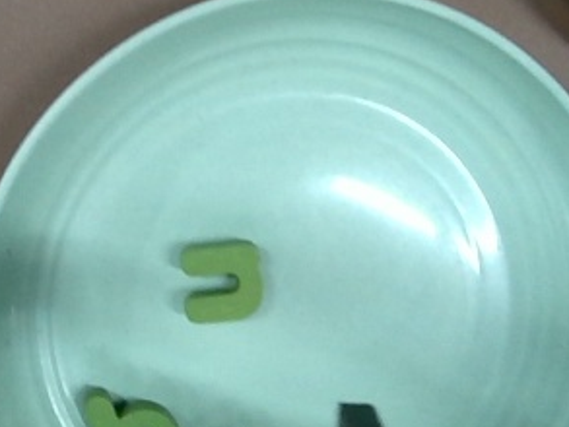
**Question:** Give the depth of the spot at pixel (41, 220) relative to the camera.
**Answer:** 0.210 meters.

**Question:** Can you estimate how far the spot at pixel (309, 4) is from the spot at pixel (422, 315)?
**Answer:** 0.106 meters.

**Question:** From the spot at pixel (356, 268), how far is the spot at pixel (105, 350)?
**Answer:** 0.082 meters.

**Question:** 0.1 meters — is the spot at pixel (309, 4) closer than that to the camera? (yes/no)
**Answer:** No.

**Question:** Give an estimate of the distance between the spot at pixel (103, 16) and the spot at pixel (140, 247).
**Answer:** 0.071 meters.

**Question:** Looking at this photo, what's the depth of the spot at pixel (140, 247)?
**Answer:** 0.227 meters.

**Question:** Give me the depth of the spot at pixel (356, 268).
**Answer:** 0.242 meters.

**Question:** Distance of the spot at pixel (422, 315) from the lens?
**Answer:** 0.249 meters.

